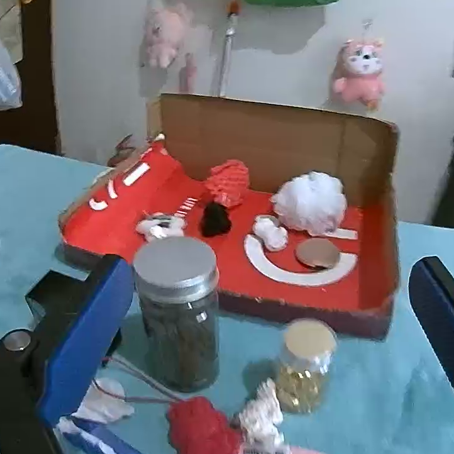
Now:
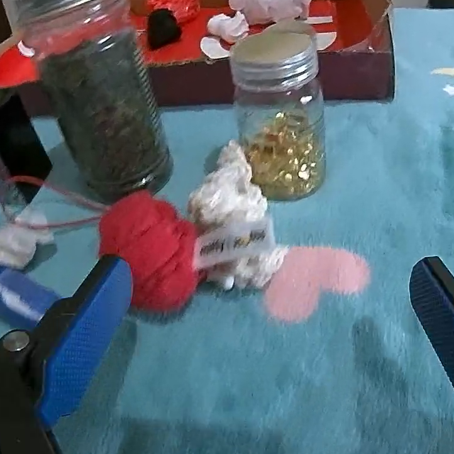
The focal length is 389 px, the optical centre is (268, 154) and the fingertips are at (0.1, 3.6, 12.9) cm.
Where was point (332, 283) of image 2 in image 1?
out of view
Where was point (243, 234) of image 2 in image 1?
[271, 451]
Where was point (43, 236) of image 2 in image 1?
[128, 410]
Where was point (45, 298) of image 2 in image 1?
out of view
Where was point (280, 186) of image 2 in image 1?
[292, 407]
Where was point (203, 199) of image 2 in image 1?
[249, 424]
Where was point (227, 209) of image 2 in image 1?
[263, 434]
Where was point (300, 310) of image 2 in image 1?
out of view
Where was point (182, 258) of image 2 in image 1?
out of view
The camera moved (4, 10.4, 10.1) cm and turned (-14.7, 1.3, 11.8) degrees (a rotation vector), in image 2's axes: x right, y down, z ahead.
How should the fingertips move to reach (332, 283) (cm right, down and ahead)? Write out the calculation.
Match in image 1: out of view, so can't triangulate
Estimated depth ≈ 15.8 cm
Right of the camera ≈ 2.8 cm
Down from the camera ≈ 5.5 cm
Offset = (right, down, depth) - fingertips = (2.8, 5.5, 15.8) - (0.1, 3.6, 12.9) = (2.7, 1.9, 2.9) cm
Would the fingertips close on that exact spot? no
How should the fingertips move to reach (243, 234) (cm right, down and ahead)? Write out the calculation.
Match in image 1: (271, 451)
Lens distortion: too large to triangulate
Estimated depth ≈ 14.1 cm
Right of the camera = (x - centre x) · depth / focal length = (243 - 268) · 14.1 / 389 = -0.9 cm
Down from the camera = (y - centre y) · depth / focal length = (234 - 154) · 14.1 / 389 = 2.9 cm
Offset = (right, down, depth) - fingertips = (-0.9, 2.9, 14.1) - (0.1, 3.6, 12.9) = (-1.0, -0.7, 1.2) cm
Would the fingertips close on that exact spot? maybe
